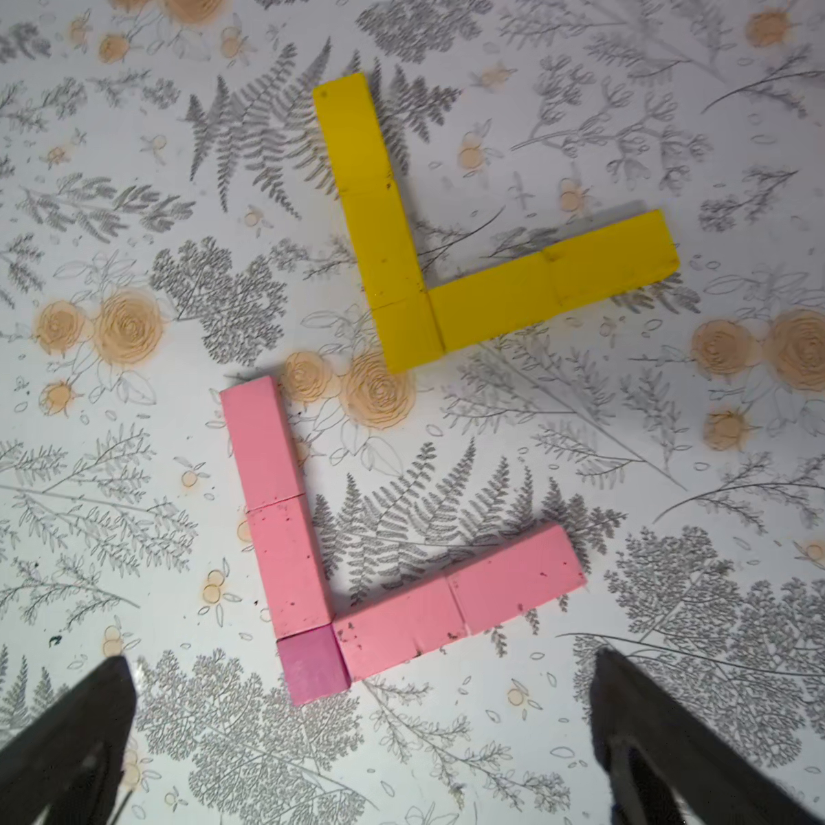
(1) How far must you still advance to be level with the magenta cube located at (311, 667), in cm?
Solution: 9.0
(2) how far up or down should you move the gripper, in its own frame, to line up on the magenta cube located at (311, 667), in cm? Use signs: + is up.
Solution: -11.8
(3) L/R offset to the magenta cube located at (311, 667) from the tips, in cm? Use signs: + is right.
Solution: -2.5
